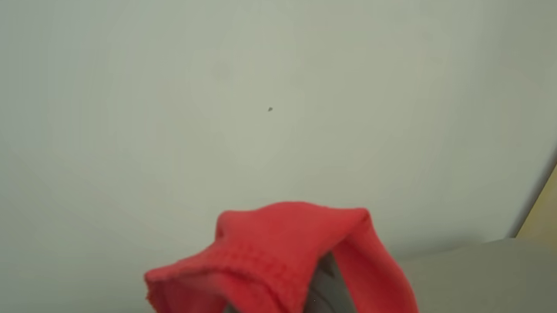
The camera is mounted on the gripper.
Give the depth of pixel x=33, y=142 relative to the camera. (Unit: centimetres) Approximately 36.9 cm.
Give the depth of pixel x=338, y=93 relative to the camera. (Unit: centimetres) Approximately 47.7 cm.
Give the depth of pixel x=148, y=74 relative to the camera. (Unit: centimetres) Approximately 38.5 cm.
